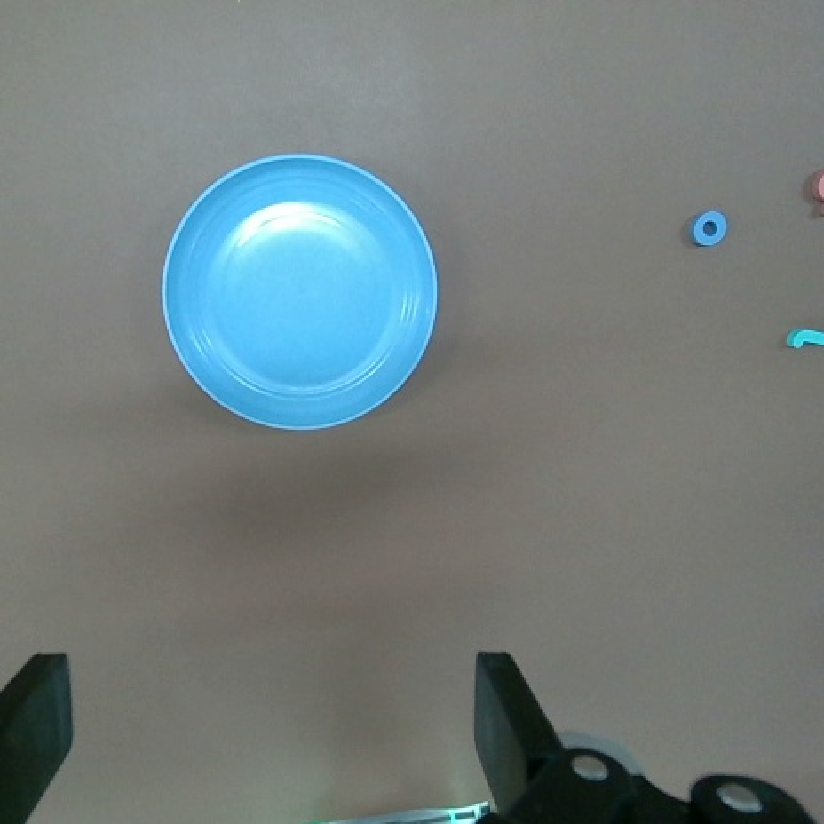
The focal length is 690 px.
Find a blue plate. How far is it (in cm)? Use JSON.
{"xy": [302, 288], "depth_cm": 51.0}
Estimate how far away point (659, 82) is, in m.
0.49
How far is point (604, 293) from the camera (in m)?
0.52
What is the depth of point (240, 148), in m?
0.49
